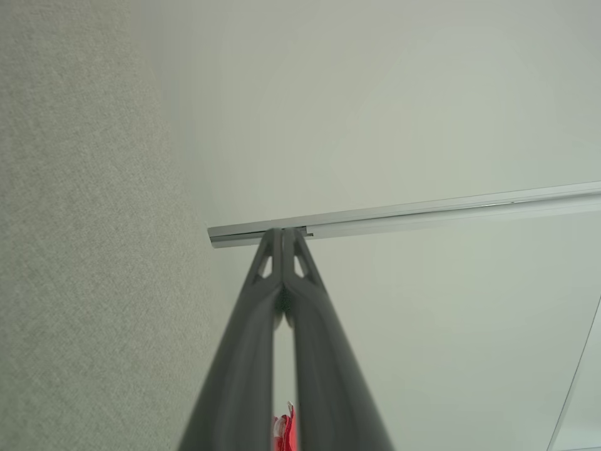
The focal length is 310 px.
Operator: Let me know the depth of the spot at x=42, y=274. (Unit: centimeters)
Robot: 16.8 cm
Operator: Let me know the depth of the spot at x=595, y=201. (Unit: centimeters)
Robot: 71.8 cm
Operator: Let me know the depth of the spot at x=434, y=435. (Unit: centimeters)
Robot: 118.5 cm
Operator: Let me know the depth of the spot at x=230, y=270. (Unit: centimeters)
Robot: 83.2 cm
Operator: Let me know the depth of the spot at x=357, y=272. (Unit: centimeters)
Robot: 84.2 cm
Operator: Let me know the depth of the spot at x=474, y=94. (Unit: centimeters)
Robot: 62.7 cm
